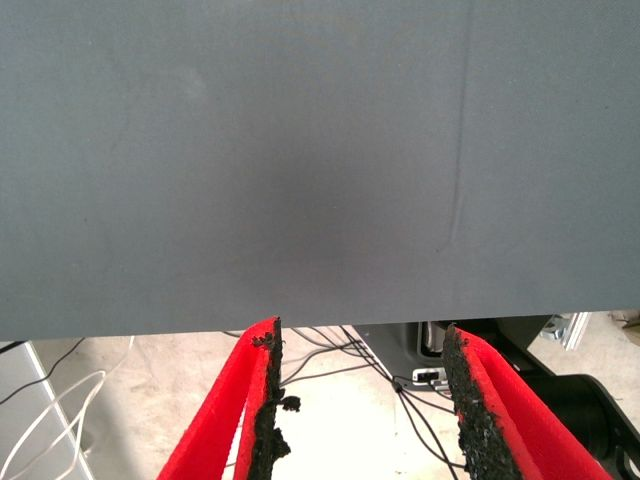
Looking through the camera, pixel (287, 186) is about 27.8 centimeters away.
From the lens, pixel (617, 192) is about 28.5 centimeters away.
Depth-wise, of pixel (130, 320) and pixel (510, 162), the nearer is pixel (510, 162).
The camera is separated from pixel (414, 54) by 24.2 centimeters.
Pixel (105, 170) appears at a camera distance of 27.1 centimeters.
